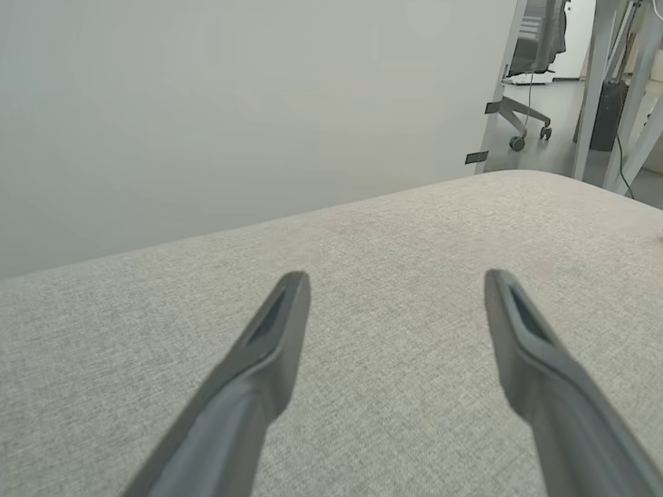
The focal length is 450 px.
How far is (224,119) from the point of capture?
530 millimetres

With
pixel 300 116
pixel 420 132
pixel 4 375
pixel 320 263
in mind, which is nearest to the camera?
pixel 4 375

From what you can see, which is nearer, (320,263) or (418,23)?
(320,263)

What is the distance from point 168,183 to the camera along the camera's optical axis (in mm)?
526

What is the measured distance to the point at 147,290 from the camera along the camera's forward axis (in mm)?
255

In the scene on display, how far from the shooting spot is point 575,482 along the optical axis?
0.190 feet

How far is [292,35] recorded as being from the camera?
1.731 ft

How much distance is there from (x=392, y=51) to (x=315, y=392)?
0.550 metres

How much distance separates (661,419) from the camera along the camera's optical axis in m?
0.186

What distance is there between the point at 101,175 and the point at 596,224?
1.634 feet

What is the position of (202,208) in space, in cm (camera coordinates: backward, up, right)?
(-56.3, 5.0, -15.7)

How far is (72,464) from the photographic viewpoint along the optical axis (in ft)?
0.512

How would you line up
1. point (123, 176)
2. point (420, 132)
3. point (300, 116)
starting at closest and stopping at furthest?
point (123, 176)
point (300, 116)
point (420, 132)

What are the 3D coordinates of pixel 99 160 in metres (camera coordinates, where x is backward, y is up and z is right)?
(-0.476, 0.091, -0.236)

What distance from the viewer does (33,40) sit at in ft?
1.323

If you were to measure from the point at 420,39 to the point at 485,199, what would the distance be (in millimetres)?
325

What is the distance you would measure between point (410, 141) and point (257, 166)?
27.0 centimetres

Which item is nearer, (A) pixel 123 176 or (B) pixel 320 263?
(B) pixel 320 263

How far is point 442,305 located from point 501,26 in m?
0.648

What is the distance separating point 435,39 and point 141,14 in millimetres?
404

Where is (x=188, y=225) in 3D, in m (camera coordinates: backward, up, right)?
(-0.565, 0.028, -0.174)

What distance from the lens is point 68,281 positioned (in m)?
0.264
